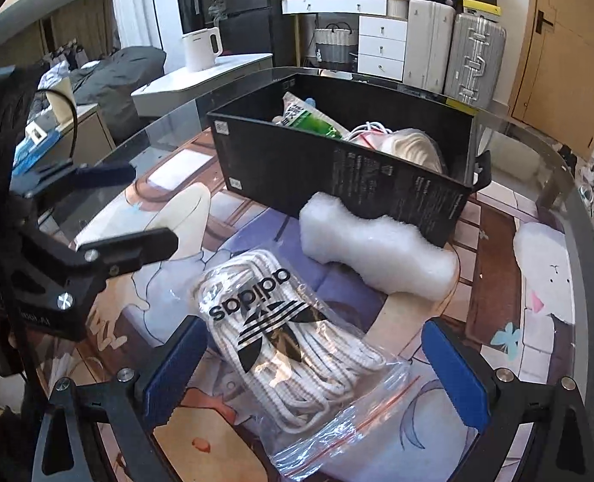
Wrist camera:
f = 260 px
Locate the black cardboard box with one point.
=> column 345, row 165
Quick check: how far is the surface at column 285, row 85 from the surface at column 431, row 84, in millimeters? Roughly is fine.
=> 1762 mm
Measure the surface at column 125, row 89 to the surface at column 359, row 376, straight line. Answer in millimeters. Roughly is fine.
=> 1907 mm
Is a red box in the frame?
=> nope
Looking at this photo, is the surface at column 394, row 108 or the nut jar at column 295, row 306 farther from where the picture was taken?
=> not in frame
